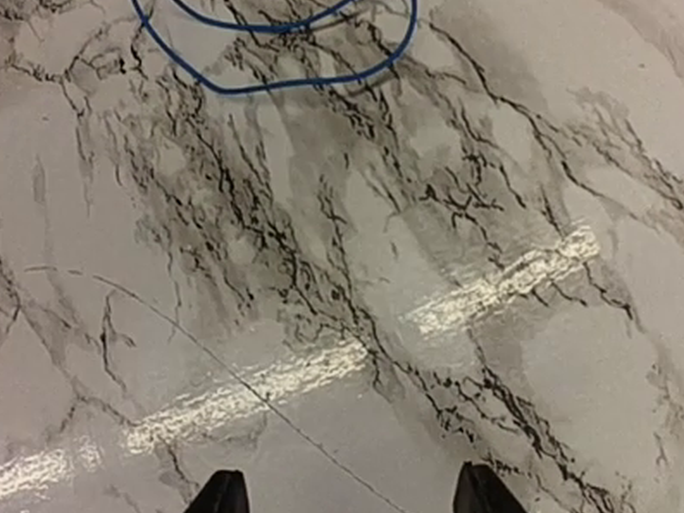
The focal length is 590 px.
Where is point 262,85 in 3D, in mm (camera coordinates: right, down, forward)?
(-28, -60, 201)

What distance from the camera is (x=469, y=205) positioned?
0.189 meters

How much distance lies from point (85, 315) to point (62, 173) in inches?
2.13

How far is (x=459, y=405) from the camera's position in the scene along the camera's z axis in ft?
0.590

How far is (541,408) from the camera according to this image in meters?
0.177

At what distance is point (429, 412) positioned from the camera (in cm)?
18.0

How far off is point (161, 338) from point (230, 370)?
0.026 metres

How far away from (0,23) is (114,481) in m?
0.195

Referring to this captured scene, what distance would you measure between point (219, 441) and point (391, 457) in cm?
5.5

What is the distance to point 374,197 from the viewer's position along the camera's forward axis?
192mm

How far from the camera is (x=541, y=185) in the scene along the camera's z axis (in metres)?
0.188

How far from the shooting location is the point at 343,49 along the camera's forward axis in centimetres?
20.1

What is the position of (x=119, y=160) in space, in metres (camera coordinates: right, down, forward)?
(-0.080, -0.033, 0.202)

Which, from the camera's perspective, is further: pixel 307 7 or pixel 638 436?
pixel 307 7

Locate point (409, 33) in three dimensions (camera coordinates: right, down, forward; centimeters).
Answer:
(2.4, -7.9, 19.9)

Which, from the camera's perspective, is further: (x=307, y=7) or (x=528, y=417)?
(x=307, y=7)

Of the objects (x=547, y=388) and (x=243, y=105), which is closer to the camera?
(x=547, y=388)

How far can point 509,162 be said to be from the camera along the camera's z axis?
0.190 m

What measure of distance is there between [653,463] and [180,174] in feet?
0.618

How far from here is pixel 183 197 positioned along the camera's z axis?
19.7 cm

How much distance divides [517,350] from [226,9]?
0.525 ft
